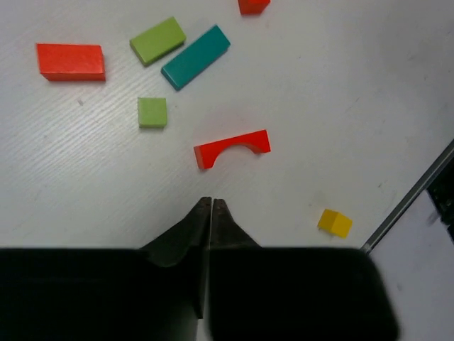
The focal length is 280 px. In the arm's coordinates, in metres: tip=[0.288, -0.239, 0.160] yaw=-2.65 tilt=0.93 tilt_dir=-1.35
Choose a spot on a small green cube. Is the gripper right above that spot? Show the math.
Small green cube: at (152, 108)
Where the gripper would land: (169, 189)
Gap right in the picture ≈ -0.020 m
Gap up in the picture ≈ 0.077 m
Picture right, in the arm's axes = (cos(yaw), sin(yaw)) = (cos(-2.65), sin(-2.65)) = (-0.882, -0.472)
Picture up, in the arm's axes = (-sin(yaw), cos(yaw)) = (0.472, -0.882)
Move = gap right × picture right + gap up × picture up = -0.020 × (-0.882, -0.472) + 0.077 × (0.472, -0.882) = (0.054, -0.058) m
New position = tip + move = (0.288, -0.239) + (0.054, -0.058) = (0.342, -0.297) m
Distance to move = √(0.054² + (-0.058)²) = 0.079 m
Lined up (within 0.02 m)? 0.079 ≥ 0.02, so no
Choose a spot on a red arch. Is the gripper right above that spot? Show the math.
Red arch: at (256, 141)
Where the gripper would land: (169, 189)
Gap right in the picture ≈ 0.085 m
Gap up in the picture ≈ 0.050 m
Picture right, in the arm's axes = (cos(yaw), sin(yaw)) = (cos(-2.65), sin(-2.65)) = (-0.882, -0.472)
Picture up, in the arm's axes = (-sin(yaw), cos(yaw)) = (0.472, -0.882)
Move = gap right × picture right + gap up × picture up = 0.085 × (-0.882, -0.472) + 0.050 × (0.472, -0.882) = (-0.051, -0.084) m
New position = tip + move = (0.288, -0.239) + (-0.051, -0.084) = (0.237, -0.323) m
Distance to move = √((-0.051)² + (-0.084)²) = 0.098 m
Lined up (within 0.02 m)? 0.098 ≥ 0.02, so no
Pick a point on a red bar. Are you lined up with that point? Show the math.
Red bar: at (62, 62)
Where the gripper would land: (169, 189)
Gap right in the picture ≈ -0.095 m
Gap up in the picture ≈ 0.111 m
Picture right, in the arm's axes = (cos(yaw), sin(yaw)) = (cos(-2.65), sin(-2.65)) = (-0.882, -0.472)
Picture up, in the arm's axes = (-sin(yaw), cos(yaw)) = (0.472, -0.882)
Move = gap right × picture right + gap up × picture up = -0.095 × (-0.882, -0.472) + 0.111 × (0.472, -0.882) = (0.136, -0.053) m
New position = tip + move = (0.288, -0.239) + (0.136, -0.053) = (0.424, -0.292) m
Distance to move = √(0.136² + (-0.053)²) = 0.146 m
Lined up (within 0.02 m)? 0.146 ≥ 0.02, so no
